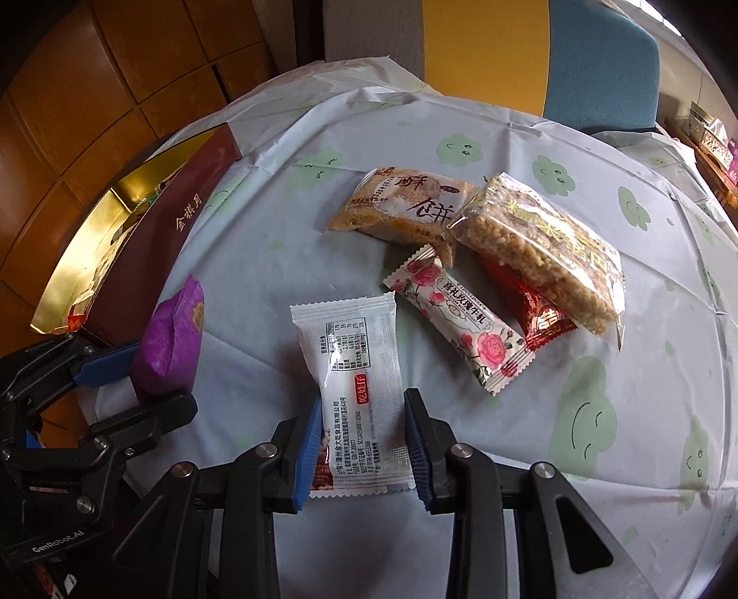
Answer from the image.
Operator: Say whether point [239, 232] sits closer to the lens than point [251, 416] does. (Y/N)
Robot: N
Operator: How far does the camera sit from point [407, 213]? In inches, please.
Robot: Somewhere near 6.0 in.
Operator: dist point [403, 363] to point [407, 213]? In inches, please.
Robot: I get 3.3 in.
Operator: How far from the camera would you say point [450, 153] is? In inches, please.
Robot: Maybe 8.5 in.
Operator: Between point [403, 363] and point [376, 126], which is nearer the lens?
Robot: That would be point [403, 363].
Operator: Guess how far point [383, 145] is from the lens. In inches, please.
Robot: Approximately 9.0 in.
